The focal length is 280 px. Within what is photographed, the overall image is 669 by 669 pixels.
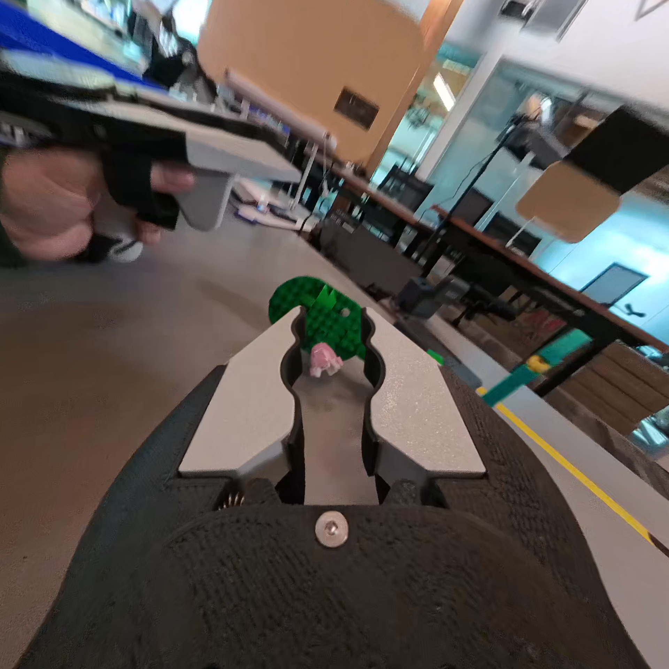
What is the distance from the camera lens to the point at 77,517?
111 millimetres

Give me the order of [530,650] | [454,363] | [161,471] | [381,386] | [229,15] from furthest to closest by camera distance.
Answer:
[229,15], [454,363], [381,386], [161,471], [530,650]

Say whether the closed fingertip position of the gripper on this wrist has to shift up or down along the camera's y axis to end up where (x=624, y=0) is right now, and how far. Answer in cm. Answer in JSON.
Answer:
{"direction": "up", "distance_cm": 289.9}

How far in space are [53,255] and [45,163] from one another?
6.3 cm

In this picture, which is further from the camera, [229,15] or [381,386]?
[229,15]

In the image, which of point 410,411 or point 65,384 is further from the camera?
point 65,384

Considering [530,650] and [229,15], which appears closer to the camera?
[530,650]

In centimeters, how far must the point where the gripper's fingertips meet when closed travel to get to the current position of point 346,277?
35.4

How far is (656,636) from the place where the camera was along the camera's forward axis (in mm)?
209

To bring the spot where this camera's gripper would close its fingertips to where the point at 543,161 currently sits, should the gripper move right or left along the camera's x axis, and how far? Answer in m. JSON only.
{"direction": "right", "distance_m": 0.998}

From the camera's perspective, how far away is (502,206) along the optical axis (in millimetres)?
3273

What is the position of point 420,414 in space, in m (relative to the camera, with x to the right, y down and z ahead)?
(0.024, 0.022, 0.077)

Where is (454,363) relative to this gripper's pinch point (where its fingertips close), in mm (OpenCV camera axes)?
(156, 51, 211)

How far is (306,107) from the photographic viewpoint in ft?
1.579

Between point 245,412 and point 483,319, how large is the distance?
3.977 meters

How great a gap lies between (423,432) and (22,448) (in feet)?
0.536

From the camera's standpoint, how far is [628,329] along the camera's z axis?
1170 mm

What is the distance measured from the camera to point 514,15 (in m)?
2.806

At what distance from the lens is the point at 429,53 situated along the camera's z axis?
2.309 m

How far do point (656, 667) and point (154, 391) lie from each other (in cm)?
37.5

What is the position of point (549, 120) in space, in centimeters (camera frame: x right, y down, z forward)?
(251.3, -249.6, 327.8)

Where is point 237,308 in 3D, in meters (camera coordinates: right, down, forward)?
(-0.092, -0.025, 0.266)

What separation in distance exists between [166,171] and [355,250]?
46.9 centimetres

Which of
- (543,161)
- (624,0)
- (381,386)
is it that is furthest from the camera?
(624,0)

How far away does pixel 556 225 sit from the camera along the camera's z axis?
128.1 cm

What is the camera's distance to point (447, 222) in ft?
5.024

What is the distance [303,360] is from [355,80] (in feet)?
1.650
